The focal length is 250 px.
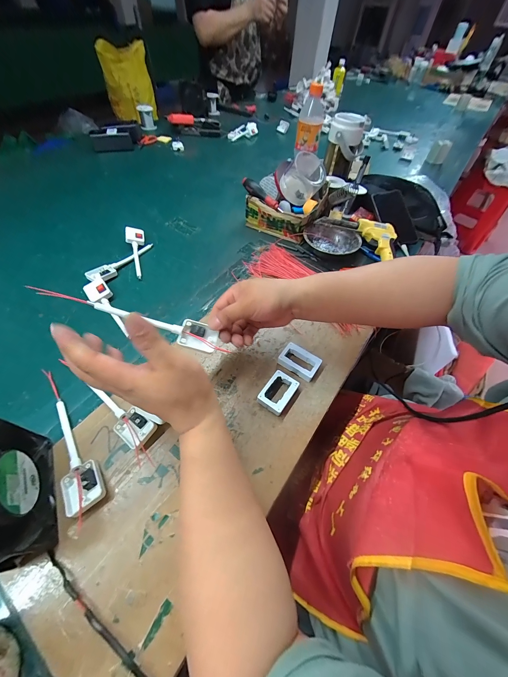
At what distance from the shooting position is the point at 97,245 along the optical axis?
0.544 meters

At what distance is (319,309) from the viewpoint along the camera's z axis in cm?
33.4

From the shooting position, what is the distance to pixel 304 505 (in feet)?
1.231

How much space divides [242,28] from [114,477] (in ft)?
5.748

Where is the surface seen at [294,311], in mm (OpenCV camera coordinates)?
(55, -37, 335)

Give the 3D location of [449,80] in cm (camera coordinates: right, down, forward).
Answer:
(126.3, -166.8, 159.9)

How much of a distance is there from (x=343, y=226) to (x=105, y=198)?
0.630 m

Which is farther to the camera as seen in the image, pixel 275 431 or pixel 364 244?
pixel 364 244

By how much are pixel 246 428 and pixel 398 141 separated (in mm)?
1316

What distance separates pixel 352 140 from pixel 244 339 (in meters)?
0.650

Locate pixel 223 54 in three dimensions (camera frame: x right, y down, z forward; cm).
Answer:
(-14.2, -132.1, 115.2)

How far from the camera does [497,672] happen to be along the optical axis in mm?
127

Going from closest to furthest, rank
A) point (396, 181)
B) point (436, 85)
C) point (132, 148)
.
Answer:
point (396, 181) < point (132, 148) < point (436, 85)

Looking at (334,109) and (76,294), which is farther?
(334,109)

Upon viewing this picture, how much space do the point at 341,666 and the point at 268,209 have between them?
0.658m

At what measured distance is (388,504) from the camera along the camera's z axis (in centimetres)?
23.9

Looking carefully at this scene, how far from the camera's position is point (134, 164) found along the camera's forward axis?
80.7cm

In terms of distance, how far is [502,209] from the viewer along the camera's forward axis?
152.3cm

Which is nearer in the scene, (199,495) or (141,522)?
(199,495)

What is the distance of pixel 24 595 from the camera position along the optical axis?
9.39 inches

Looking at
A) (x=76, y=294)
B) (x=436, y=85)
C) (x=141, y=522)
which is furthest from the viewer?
(x=436, y=85)

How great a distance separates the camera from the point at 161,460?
1.030 ft

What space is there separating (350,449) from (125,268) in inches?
21.40
